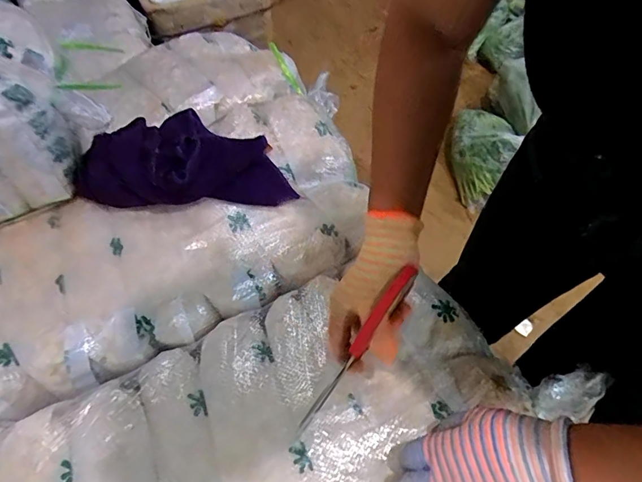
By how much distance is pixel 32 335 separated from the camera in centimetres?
44.9

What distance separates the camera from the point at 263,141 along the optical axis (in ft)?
1.93

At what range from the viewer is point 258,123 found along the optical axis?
23.86 inches

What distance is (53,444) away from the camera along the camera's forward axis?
392 millimetres

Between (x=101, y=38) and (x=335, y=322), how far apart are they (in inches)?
24.88

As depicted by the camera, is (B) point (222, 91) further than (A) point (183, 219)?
Yes

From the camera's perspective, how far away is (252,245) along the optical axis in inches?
20.09

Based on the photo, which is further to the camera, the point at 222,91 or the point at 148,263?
the point at 222,91

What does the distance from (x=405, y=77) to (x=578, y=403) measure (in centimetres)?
37.1

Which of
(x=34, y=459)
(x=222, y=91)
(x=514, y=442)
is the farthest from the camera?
(x=222, y=91)

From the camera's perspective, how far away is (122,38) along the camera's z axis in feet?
3.58

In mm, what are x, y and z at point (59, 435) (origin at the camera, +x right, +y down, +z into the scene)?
(-242, 180, 397)

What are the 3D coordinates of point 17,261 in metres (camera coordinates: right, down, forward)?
(-0.370, 0.025, 0.524)

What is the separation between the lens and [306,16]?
6.732ft

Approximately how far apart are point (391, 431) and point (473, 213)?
110.8 cm

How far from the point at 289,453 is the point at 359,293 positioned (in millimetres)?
158

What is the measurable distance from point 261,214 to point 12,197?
1.014 ft

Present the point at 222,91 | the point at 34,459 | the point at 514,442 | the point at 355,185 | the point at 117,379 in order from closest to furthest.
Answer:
the point at 514,442 < the point at 34,459 < the point at 117,379 < the point at 355,185 < the point at 222,91

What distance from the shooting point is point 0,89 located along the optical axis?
466 mm

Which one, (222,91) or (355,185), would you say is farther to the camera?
(222,91)

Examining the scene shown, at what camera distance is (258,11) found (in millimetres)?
1581

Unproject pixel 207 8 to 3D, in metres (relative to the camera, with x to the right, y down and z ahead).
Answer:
(-0.398, -0.811, 1.500)

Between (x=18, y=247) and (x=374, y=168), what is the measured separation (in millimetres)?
460
